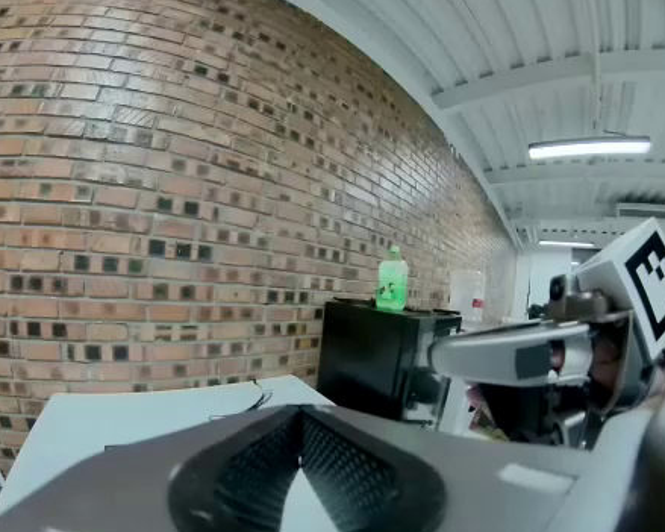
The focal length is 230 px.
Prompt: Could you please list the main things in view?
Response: Brick wall, green bottle, black box-shaped unit, white surface, gripper, ceiling lights

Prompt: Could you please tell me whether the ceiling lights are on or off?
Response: The ceiling lights are on.

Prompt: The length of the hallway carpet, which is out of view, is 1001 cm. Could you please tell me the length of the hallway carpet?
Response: 1001 cm

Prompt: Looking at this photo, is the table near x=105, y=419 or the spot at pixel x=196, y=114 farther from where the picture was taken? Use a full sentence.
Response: Ranking the table near x=105, y=419 and the spot at pixel x=196, y=114 by depth, the farther comes out as the spot at pixel x=196, y=114.

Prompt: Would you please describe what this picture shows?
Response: A gripper's wide-angle view shows a room with a brick wall, a white surface, a black box-shaped unit with a bottle of green liquid on top, and another mechanical device on the right.

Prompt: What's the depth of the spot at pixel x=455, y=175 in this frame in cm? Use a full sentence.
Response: The camera sees the spot at pixel x=455, y=175 at a depth of 191 centimetres.

